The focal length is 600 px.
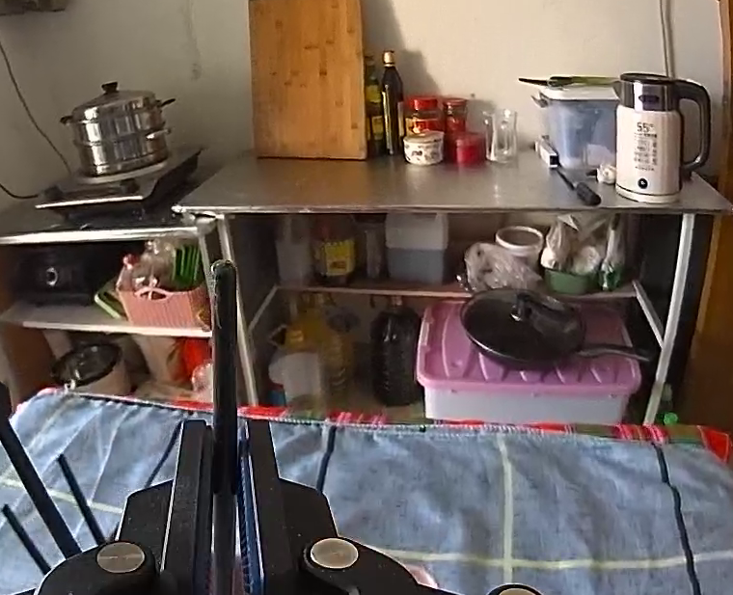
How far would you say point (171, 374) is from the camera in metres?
1.675

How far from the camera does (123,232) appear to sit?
1.216m

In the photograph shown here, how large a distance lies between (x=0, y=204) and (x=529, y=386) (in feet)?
4.740

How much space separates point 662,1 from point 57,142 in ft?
5.944

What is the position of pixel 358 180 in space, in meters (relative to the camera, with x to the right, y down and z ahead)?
(-0.014, -0.262, 1.330)

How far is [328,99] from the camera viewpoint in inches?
57.55

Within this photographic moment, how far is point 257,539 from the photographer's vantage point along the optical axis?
8.1 centimetres

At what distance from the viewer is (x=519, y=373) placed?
1.297 metres

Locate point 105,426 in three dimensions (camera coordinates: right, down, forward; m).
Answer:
(-0.277, 0.143, 0.587)

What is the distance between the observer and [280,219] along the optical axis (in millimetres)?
1540

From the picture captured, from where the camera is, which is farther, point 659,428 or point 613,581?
point 659,428

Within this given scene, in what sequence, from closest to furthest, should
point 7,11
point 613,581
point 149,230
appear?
point 613,581 < point 149,230 < point 7,11

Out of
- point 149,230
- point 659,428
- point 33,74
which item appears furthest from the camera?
point 33,74

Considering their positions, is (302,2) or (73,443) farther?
(302,2)

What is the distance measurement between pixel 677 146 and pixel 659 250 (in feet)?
1.327

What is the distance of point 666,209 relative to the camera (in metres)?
1.047

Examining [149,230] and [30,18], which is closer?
[149,230]

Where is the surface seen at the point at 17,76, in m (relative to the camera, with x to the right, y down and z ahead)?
(-0.988, -0.662, 1.432)

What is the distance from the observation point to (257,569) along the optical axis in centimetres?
7.6

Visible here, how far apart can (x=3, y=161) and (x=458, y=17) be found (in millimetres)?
1306

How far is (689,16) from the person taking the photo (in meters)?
1.282

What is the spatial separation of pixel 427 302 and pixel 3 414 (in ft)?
4.875

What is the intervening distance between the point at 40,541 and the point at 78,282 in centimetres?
114.8
